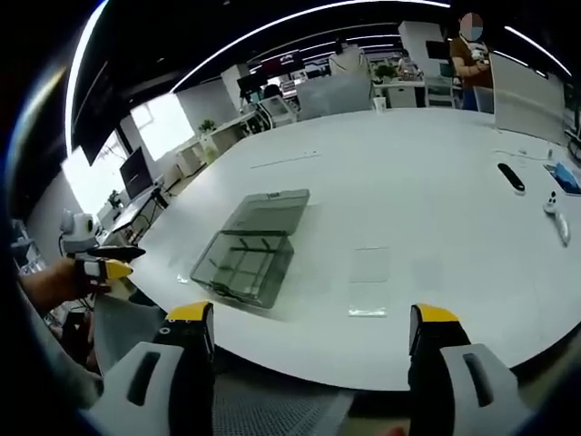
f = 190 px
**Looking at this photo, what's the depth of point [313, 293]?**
approximately 254 mm

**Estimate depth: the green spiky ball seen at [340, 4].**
not in view

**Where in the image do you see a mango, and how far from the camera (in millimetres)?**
not in frame

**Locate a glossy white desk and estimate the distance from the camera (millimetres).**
[427, 182], 348 mm

